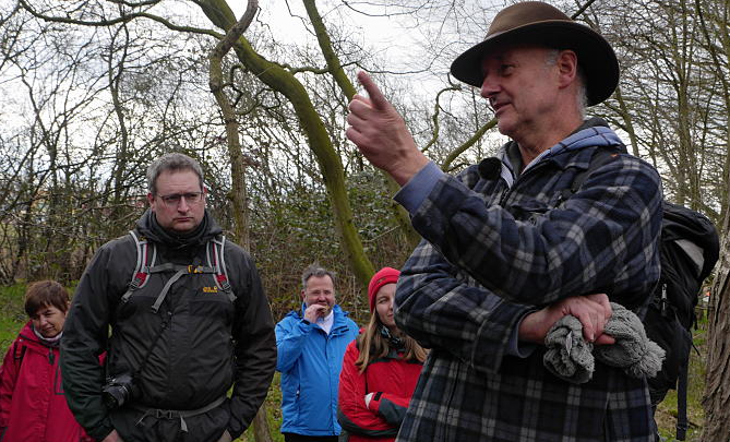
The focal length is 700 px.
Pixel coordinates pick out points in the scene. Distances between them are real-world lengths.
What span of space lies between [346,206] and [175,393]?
3.08m

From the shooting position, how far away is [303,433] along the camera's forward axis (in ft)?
15.3

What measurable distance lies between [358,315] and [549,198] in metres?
8.47

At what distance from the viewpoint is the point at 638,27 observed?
9.22m

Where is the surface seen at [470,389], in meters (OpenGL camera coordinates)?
(0.27, -0.43, -1.79)

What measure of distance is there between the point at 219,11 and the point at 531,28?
196 inches

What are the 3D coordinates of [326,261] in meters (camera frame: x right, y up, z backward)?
(-0.59, -0.63, -10.86)

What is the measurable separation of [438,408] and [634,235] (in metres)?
0.68

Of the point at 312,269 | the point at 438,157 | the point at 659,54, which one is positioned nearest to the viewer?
the point at 312,269

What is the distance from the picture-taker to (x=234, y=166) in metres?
5.80

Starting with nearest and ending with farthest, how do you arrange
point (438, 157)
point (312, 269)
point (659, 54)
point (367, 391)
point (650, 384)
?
point (650, 384)
point (367, 391)
point (312, 269)
point (659, 54)
point (438, 157)

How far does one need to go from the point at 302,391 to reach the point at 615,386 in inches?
131

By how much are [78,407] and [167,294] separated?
705 millimetres

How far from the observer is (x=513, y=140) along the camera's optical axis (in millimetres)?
2057

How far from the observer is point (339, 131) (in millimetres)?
11689

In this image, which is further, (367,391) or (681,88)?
(681,88)

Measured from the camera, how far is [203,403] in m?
3.64

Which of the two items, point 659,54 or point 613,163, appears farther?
point 659,54

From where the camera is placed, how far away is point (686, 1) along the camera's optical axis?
356 inches

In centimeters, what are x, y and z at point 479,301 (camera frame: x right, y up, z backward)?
(29, -20, -174)

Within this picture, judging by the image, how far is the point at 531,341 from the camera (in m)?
1.65

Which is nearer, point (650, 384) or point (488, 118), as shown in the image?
point (650, 384)

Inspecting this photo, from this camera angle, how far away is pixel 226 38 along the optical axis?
5616 millimetres
